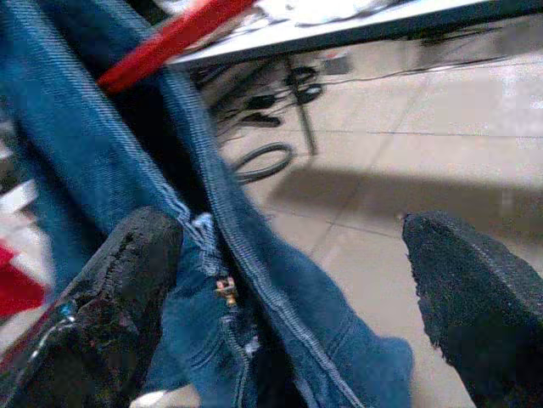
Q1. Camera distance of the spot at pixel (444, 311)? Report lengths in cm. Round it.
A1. 8 centimeters

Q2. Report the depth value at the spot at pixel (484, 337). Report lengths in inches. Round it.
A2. 3 inches

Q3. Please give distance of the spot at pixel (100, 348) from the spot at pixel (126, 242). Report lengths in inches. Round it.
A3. 1 inch

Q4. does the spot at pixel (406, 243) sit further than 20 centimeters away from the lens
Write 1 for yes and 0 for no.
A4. 0

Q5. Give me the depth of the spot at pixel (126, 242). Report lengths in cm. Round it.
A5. 8 centimeters

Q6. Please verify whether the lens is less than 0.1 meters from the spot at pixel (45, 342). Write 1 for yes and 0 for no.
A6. 1

